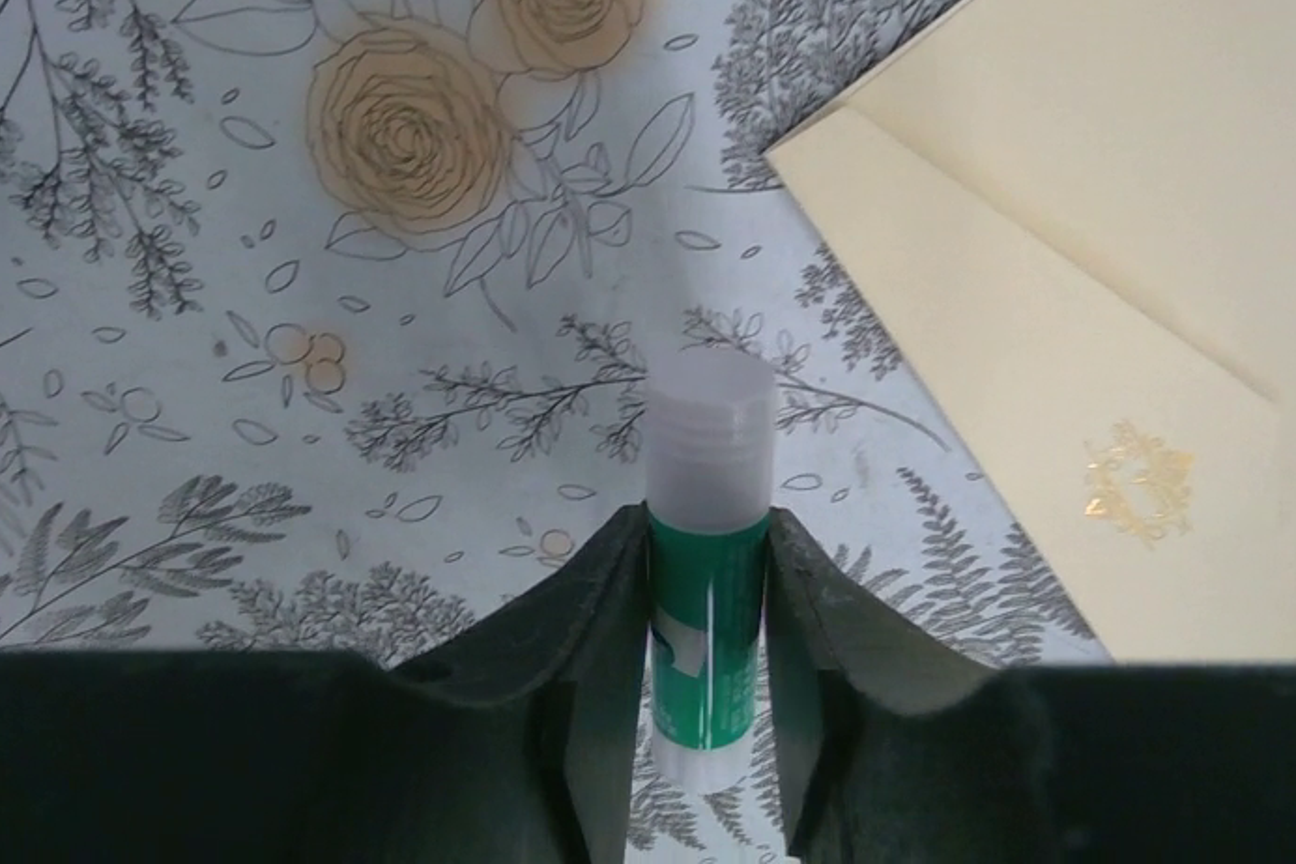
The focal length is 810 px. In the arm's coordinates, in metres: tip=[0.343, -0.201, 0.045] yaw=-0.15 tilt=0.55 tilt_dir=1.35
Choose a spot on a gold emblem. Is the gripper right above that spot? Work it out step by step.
Gold emblem: pixel (1139, 472)
Going straight down, the gripper lands at: (704, 524)
Gap right in the image ~ 0.102 m
Gap up in the image ~ -0.003 m
Image right, in the arm's axes = (cos(yaw), sin(yaw)) = (cos(-0.15), sin(-0.15)) = (0.989, -0.149)
Image up, in the arm's axes = (-sin(yaw), cos(yaw)) = (0.149, 0.989)
Move = gap right * image right + gap up * image up = 0.102 * (0.989, -0.149) + (-0.003) * (0.149, 0.989) = (0.100, -0.018) m
New position = tip + move = (0.343, -0.201) + (0.100, -0.018) = (0.443, -0.219) m
Distance to move = sqrt(0.100**2 + (-0.018)**2) = 0.102 m
Lined up (within 0.02 m)? 0.102 >= 0.02, so no
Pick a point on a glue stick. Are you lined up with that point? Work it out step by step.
Glue stick: pixel (709, 386)
Going straight down, the gripper lands at: (704, 524)
Gap right in the image ~ 0.000 m
Gap up in the image ~ 0.034 m
Image right, in the arm's axes = (cos(yaw), sin(yaw)) = (cos(-0.15), sin(-0.15)) = (0.989, -0.149)
Image up, in the arm's axes = (-sin(yaw), cos(yaw)) = (0.149, 0.989)
Move = gap right * image right + gap up * image up = 0.000 * (0.989, -0.149) + 0.034 * (0.149, 0.989) = (0.005, 0.034) m
New position = tip + move = (0.343, -0.201) + (0.005, 0.034) = (0.348, -0.167) m
Distance to move = sqrt(0.005**2 + 0.034**2) = 0.034 m
Lined up (within 0.02 m)? 0.034 >= 0.02, so no
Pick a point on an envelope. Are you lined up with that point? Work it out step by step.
Envelope: pixel (1123, 191)
Going straight down, the gripper lands at: (704, 524)
Gap right in the image ~ 0.086 m
Gap up in the image ~ 0.059 m
Image right, in the arm's axes = (cos(yaw), sin(yaw)) = (cos(-0.15), sin(-0.15)) = (0.989, -0.149)
Image up, in the arm's axes = (-sin(yaw), cos(yaw)) = (0.149, 0.989)
Move = gap right * image right + gap up * image up = 0.086 * (0.989, -0.149) + 0.059 * (0.149, 0.989) = (0.094, 0.046) m
New position = tip + move = (0.343, -0.201) + (0.094, 0.046) = (0.437, -0.155) m
Distance to move = sqrt(0.094**2 + 0.046**2) = 0.105 m
Lined up (within 0.02 m)? 0.105 >= 0.02, so no
